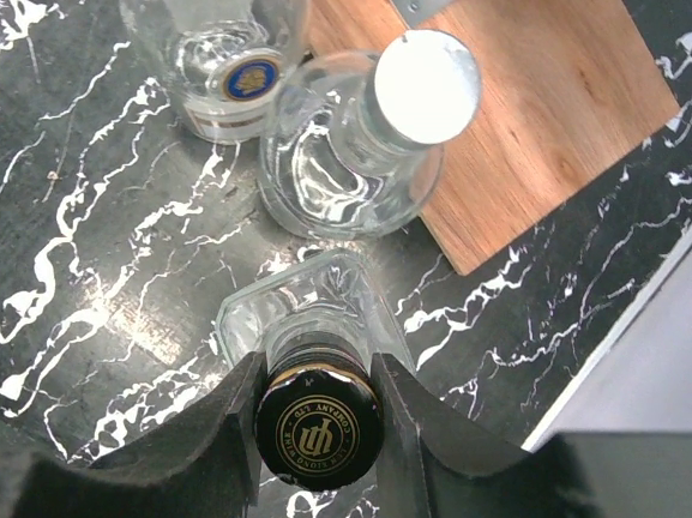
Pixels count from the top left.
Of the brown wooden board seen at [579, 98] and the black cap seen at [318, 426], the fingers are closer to the black cap.
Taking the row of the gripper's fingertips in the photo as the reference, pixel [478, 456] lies below it.
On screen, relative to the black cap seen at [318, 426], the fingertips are higher.
